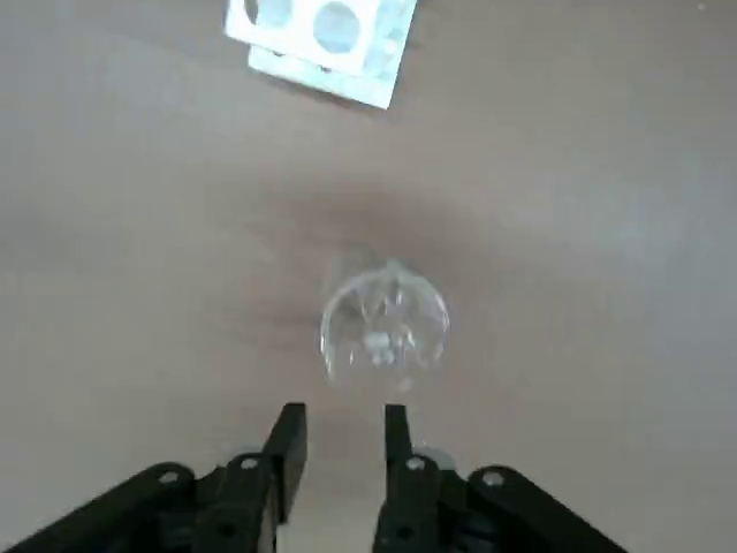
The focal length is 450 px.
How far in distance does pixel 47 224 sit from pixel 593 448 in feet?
1.677

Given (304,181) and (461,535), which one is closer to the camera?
(461,535)

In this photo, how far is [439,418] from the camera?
0.405 m

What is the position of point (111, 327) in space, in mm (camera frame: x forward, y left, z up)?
(340, 199, -34)

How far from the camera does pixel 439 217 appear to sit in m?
0.353

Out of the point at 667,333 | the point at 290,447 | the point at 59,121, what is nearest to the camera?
the point at 290,447

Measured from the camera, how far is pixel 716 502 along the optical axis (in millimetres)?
486

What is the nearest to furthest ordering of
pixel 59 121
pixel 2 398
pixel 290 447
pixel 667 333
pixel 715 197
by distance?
1. pixel 290 447
2. pixel 59 121
3. pixel 2 398
4. pixel 715 197
5. pixel 667 333

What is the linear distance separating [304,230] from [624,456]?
391mm

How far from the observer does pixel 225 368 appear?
0.362 metres

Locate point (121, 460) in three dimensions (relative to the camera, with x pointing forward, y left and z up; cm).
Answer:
(37.1, 20.9, -14.9)

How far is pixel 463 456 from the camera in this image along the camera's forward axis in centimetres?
42.0

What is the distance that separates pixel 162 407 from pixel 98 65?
25.6 centimetres

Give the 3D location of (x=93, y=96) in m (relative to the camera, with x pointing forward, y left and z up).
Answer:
(0.296, 0.185, 0.125)

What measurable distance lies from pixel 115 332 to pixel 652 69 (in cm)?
46.3

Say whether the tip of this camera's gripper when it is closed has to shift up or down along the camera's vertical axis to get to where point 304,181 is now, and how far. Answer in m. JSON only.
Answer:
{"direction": "up", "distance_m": 0.126}

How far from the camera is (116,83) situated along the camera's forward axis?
0.296 metres

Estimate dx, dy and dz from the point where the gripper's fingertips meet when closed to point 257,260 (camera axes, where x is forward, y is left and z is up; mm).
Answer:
(186, 78, 67)

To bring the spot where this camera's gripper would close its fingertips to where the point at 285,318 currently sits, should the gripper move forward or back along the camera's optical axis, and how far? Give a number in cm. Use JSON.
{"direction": "forward", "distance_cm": 20.2}

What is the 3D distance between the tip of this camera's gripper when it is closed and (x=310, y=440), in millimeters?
255

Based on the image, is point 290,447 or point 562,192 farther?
point 562,192

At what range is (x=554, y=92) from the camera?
0.340m

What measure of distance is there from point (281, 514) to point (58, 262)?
0.297 metres

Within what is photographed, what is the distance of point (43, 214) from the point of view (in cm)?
31.2

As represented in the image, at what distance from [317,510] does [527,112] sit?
39.0 cm

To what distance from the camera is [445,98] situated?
32.9 cm

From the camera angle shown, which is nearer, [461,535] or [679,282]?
[461,535]
